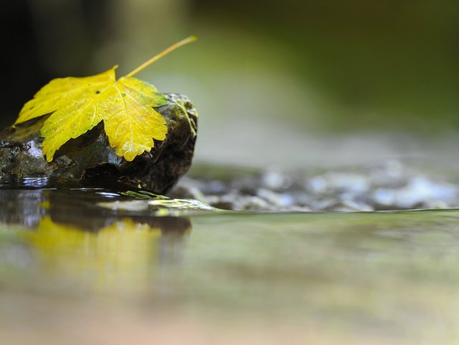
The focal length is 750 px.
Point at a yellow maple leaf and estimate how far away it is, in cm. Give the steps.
Position in the image: (98, 107)
Endpoints: (18, 117), (164, 103)
Apparent size = √((164 − 18)² + (117 − 103)²) = 147 px
Actual size ≈ 9.0 cm
Depth = focal length × actual size / apparent size = 750 × 9.0 / 147 = 45.9 cm
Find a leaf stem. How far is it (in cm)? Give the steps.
Position in the image: (162, 54)
Endpoints: (125, 75), (195, 36)
Apparent size = √((195 − 125)² + (75 − 36)²) = 80 px
Actual size ≈ 5.5 cm
Depth = focal length × actual size / apparent size = 750 × 5.5 / 80 = 51.6 cm
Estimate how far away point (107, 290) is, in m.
0.310
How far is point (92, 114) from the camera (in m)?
0.452
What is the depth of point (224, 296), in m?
0.312
